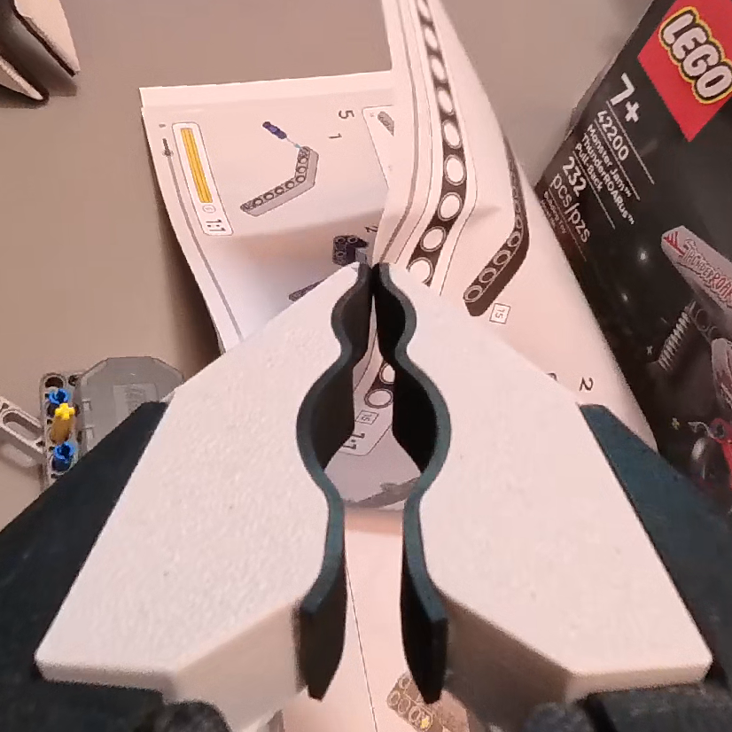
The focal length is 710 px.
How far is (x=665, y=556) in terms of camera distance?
0.246 ft

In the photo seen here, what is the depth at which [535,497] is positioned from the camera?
0.082 m

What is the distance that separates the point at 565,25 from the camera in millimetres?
341

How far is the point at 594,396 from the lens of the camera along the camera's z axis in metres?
0.225

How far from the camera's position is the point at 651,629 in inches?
2.68

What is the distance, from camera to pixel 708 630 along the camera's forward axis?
0.223ft
